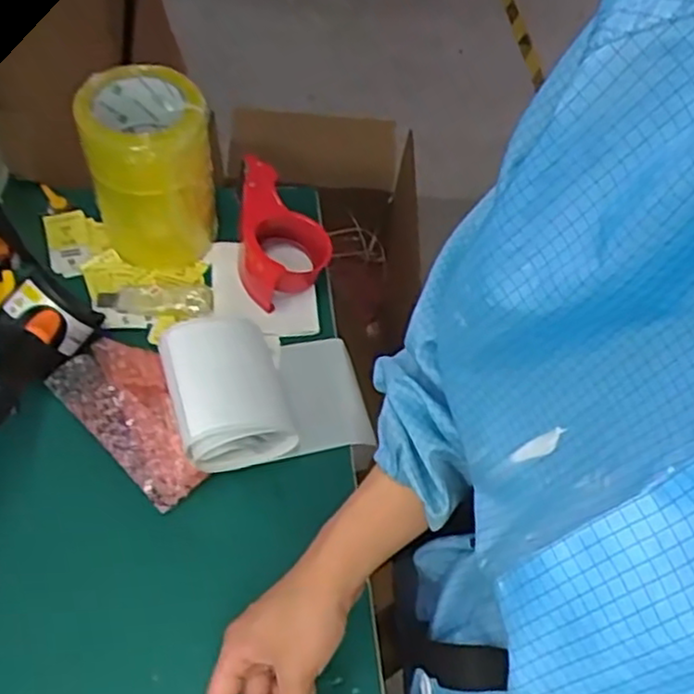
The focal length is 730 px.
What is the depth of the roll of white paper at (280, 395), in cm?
64.5
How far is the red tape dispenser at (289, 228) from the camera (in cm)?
74.9
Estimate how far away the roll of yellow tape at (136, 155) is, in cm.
69.7
